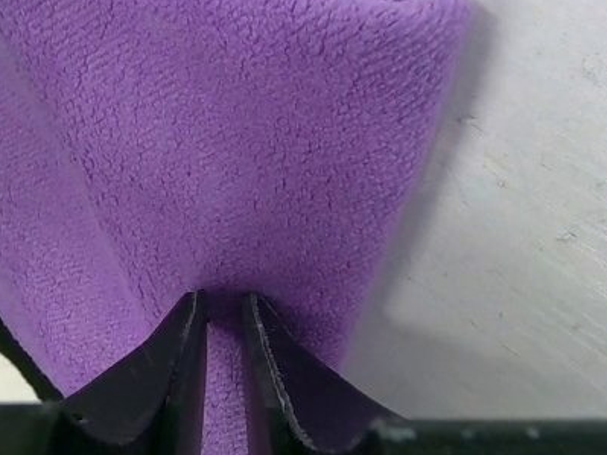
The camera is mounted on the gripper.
The distance from the gripper fingertips to the small soft purple microfibre towel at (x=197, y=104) is what (m)? Format: JSON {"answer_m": 0.051}
